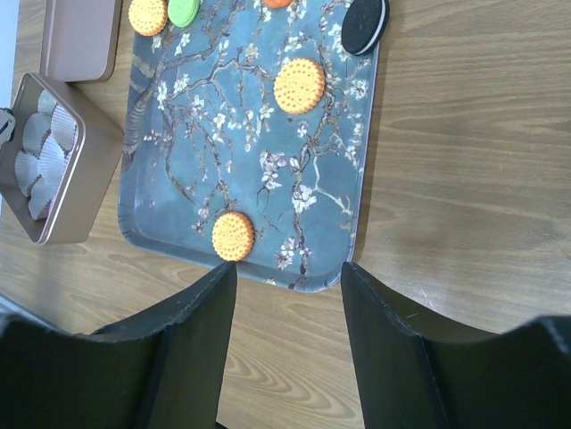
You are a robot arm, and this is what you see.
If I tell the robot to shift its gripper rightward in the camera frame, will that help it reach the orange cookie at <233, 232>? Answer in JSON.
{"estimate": "no"}

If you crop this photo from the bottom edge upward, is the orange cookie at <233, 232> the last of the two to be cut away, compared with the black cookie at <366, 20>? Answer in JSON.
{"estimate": "no"}

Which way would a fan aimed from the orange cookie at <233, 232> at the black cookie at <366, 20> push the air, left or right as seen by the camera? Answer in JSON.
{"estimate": "right"}

